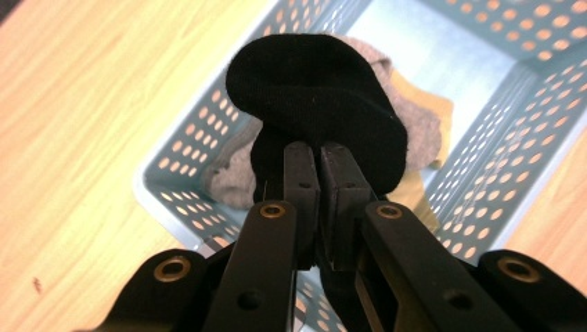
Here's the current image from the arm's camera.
**Question:** How far back from the black sock at column 326, row 104 is the basket at column 180, row 181 along the optical axis in centimetres?
**Answer:** approx. 12.3 cm

**Question:** From where this photo was taken, how far away is point column 128, row 150 in centimetres?
**Answer:** approx. 28.9 cm

**Question:** Estimate depth: point column 202, row 230. (Unit: centimetres)
**Answer:** approx. 20.2 cm

**Question:** distance the basket at column 180, row 181 and the black sock at column 326, row 104
(Unit: centimetres)
**Answer:** approx. 16.7 cm

**Question:** I want to know how far point column 517, row 85 is from the camera. (Unit: centimetres)
**Answer:** approx. 26.9 cm

**Question:** Work out how far point column 83, row 311 is from the camera's viewpoint. (Unit: centimetres)
**Answer:** approx. 27.3 cm

**Question:** Camera distance of point column 119, row 270 in centimetres?
**Answer:** approx. 27.6 cm

**Question:** From this vantage point, how far off is point column 165, row 112 in centimetres?
**Answer:** approx. 29.1 cm

